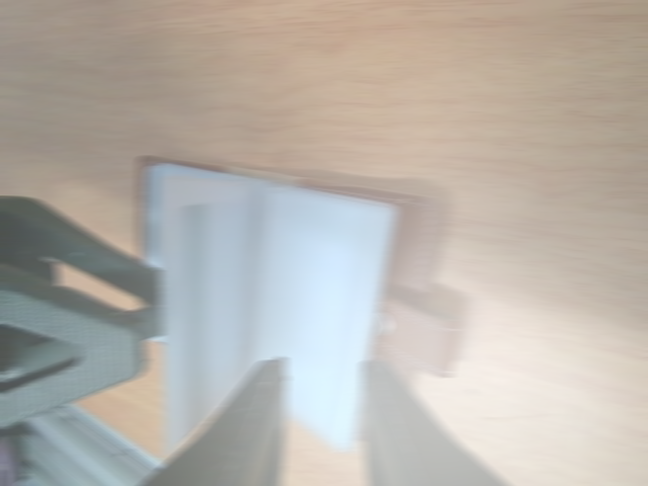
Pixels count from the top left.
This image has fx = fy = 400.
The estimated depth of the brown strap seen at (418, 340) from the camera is 14 centimetres.
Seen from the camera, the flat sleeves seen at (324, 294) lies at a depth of 15 centimetres.
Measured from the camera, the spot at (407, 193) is 15 centimetres away.
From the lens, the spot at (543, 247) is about 13 centimetres away.
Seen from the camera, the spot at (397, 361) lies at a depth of 15 centimetres.
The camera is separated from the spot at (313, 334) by 15 centimetres.
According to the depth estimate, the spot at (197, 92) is 19 centimetres from the camera.
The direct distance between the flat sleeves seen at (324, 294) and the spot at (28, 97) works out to 26 centimetres.
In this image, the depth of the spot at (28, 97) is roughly 26 centimetres.
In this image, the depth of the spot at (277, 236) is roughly 16 centimetres.
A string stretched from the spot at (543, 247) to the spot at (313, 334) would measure 9 centimetres.
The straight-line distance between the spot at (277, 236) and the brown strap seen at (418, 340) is 7 centimetres.
